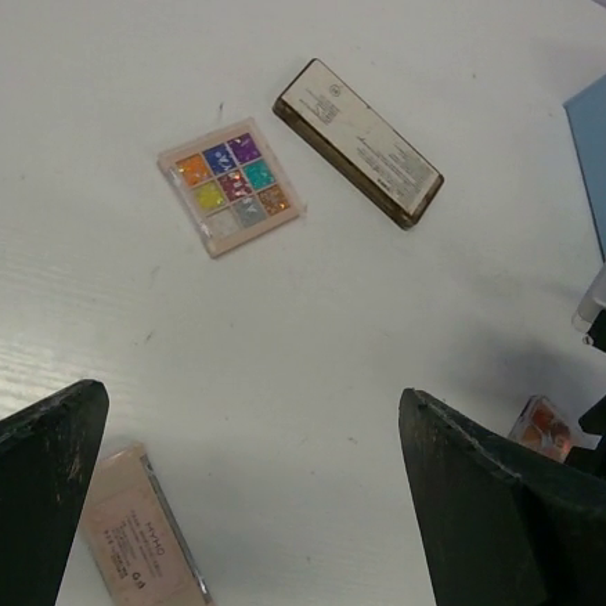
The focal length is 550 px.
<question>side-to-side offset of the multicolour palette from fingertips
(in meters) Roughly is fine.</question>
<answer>Left by 0.02 m</answer>
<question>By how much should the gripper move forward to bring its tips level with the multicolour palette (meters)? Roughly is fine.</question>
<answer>0.21 m</answer>
